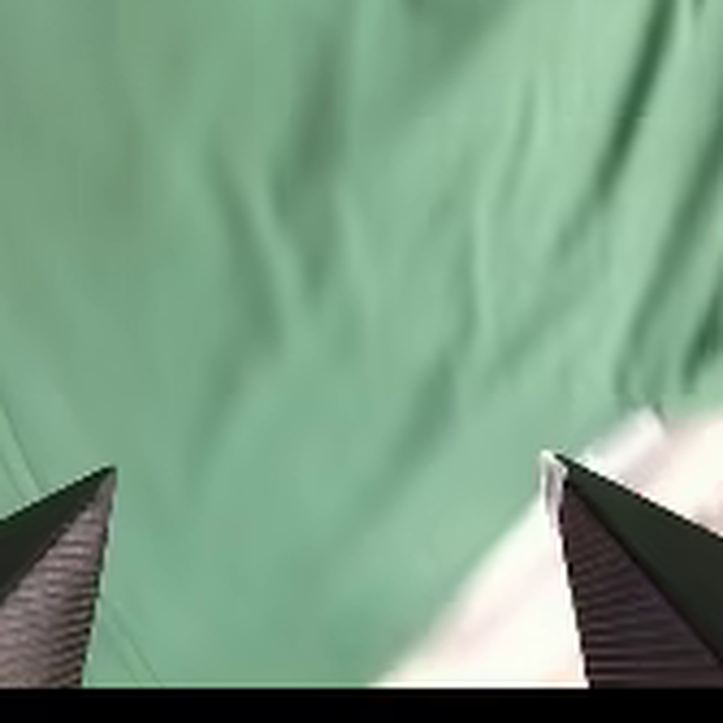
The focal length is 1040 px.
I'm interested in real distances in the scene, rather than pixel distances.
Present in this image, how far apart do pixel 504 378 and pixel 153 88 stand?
25.3 centimetres

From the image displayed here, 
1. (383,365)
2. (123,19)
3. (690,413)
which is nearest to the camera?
(123,19)

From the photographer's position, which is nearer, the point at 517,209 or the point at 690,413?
the point at 517,209

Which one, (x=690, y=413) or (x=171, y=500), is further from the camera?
(x=690, y=413)

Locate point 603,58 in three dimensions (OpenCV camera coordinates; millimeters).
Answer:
(110, -138, 475)

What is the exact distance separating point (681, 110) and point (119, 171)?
34.4cm

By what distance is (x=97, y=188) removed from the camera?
0.307 metres

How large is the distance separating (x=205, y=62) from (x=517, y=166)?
17.9 centimetres

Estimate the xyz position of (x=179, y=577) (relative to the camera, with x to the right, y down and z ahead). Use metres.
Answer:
(-0.069, 0.083, 0.396)

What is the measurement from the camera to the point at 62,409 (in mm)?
325

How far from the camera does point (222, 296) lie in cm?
35.6

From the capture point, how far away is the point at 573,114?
1.554ft

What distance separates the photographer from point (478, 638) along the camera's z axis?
593mm

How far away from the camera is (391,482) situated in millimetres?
474

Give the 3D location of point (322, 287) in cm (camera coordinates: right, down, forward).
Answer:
(-1.5, -2.8, 39.0)

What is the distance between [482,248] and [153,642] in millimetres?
215

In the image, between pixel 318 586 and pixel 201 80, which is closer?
pixel 201 80

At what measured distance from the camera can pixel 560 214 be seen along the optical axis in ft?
1.633

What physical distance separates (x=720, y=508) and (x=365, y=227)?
0.471 m

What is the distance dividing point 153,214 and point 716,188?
1.307 ft

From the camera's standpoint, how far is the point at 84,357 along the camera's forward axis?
32.4 cm

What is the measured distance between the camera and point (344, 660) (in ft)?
1.639

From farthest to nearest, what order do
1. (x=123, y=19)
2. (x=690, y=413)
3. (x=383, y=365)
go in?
(x=690, y=413), (x=383, y=365), (x=123, y=19)
